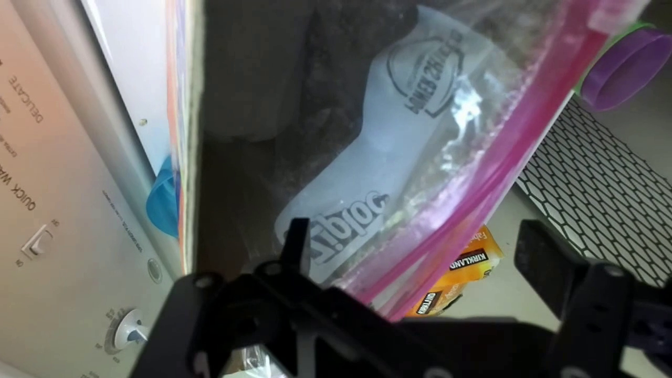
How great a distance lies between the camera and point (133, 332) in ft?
1.234

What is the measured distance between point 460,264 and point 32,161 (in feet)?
1.455

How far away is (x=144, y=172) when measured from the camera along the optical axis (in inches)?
14.41

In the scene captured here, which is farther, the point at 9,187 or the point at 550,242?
the point at 9,187

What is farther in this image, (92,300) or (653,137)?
(653,137)

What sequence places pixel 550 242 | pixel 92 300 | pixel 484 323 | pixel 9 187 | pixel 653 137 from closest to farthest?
1. pixel 484 323
2. pixel 550 242
3. pixel 9 187
4. pixel 92 300
5. pixel 653 137

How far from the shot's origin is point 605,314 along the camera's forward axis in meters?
0.088

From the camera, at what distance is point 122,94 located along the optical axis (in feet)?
0.994

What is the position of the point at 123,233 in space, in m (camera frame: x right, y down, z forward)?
(-0.197, 0.039, 0.353)

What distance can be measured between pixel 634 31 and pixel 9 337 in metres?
0.517

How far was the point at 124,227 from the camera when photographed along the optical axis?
1.163ft

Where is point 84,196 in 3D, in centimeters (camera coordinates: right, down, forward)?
(-19.3, 0.4, 29.2)

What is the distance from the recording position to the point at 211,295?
0.102 m

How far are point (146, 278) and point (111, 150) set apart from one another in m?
0.155

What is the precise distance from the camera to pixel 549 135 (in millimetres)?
1024

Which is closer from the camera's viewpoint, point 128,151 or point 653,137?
point 128,151

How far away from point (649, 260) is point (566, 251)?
0.879 metres

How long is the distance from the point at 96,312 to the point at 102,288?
0.066 ft

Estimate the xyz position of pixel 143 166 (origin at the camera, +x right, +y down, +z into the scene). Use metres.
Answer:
(-0.185, -0.023, 0.364)

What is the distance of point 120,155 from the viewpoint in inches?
13.05

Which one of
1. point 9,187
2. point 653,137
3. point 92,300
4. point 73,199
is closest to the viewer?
point 9,187

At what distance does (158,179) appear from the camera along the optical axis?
0.345m

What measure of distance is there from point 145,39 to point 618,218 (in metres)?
0.976
